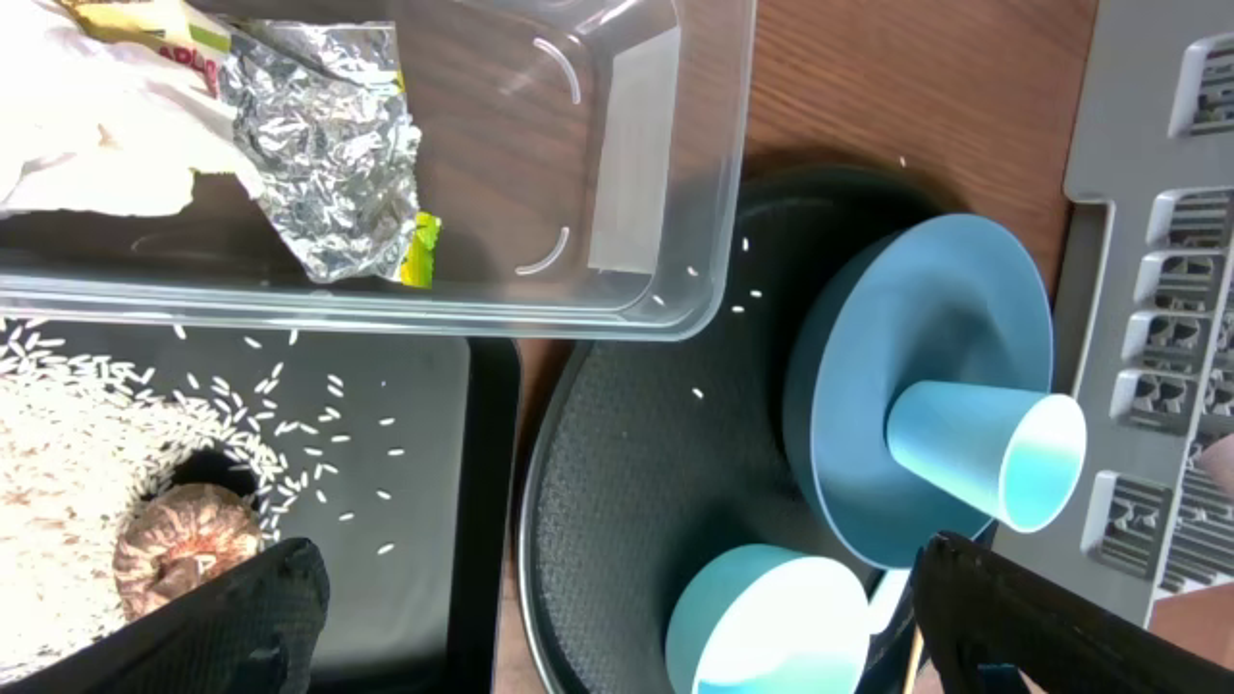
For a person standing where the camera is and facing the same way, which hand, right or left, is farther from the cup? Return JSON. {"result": "left"}
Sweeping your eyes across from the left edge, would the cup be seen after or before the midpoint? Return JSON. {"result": "after"}
